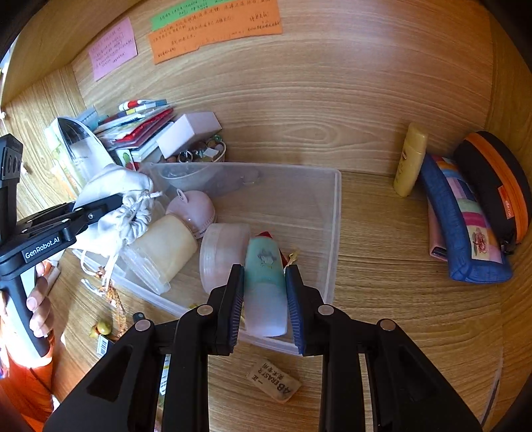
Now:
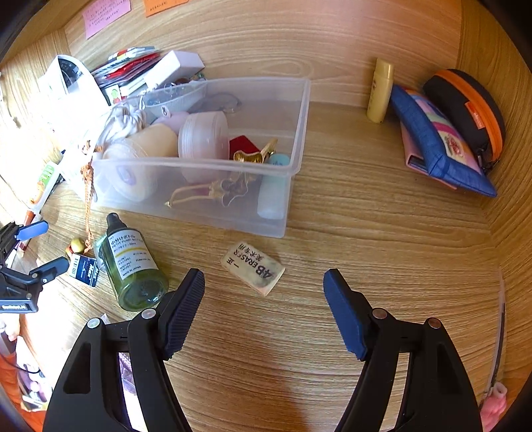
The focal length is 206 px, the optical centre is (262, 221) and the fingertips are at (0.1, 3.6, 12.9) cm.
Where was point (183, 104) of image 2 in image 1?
[200, 178]
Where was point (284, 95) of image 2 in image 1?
[311, 182]
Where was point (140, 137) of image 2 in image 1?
[153, 245]
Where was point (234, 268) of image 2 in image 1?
[258, 384]
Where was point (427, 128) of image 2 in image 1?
[456, 223]
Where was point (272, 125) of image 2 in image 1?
[297, 210]
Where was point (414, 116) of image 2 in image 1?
[445, 203]
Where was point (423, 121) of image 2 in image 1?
[453, 212]
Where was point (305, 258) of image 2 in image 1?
[320, 372]
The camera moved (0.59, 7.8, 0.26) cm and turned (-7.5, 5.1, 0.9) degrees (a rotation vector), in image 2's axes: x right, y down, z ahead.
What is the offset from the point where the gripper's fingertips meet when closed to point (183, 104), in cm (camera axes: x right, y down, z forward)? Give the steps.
Match in image 1: (200, 178)
Lens distortion: too large to triangulate
Depth by eye ≈ 23.3 cm
Right of the camera ≈ -10.8 cm
Down from the camera ≈ -15.9 cm
From the fingertips = (right, down, depth) - fingertips = (-10.8, -15.9, 23.3) - (0.1, 3.6, 12.9) = (-10.9, -19.5, 10.4) cm
Between the fingers? no
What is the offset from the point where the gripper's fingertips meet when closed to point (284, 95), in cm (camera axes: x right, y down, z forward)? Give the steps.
Match in image 1: (311, 182)
Lens distortion: too large to triangulate
Depth by eye ≈ 19.9 cm
Right of the camera ≈ 2.4 cm
Down from the camera ≈ -14.1 cm
From the fingertips = (right, down, depth) - fingertips = (2.4, -14.1, 19.9) - (0.1, 3.6, 12.9) = (2.3, -17.7, 7.0) cm
Between the fingers? no
